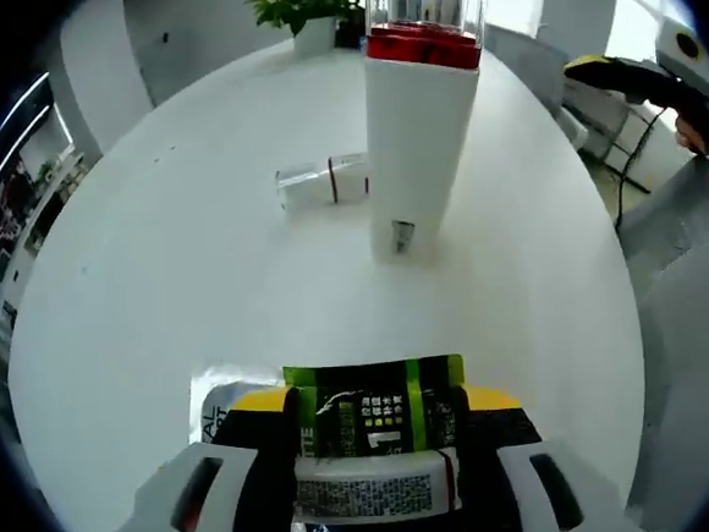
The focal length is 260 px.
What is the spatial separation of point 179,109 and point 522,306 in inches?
31.57

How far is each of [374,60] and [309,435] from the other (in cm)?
13.8

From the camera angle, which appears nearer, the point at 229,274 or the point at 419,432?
the point at 419,432

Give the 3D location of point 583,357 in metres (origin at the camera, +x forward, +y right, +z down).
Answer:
(0.115, 0.154, 0.060)

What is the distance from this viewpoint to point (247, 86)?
1.478 ft

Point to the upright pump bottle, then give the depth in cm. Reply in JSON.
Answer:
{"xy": [421, 137], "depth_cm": 8.5}

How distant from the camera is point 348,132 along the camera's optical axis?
0.262 m

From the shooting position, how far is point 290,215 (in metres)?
0.195

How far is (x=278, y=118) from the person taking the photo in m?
0.306

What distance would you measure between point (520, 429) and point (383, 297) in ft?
0.347

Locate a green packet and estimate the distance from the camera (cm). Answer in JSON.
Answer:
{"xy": [374, 406], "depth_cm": 9.1}

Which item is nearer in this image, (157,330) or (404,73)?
(404,73)

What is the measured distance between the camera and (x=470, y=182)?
20.6 cm

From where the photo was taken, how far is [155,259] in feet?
0.612

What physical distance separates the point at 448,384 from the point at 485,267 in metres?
0.094

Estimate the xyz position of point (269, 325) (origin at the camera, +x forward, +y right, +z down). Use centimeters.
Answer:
(14.8, -5.2, 3.6)

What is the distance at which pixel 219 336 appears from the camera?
14.5cm

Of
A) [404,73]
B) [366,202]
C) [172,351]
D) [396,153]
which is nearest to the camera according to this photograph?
[404,73]

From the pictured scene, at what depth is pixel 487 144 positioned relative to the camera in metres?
0.243
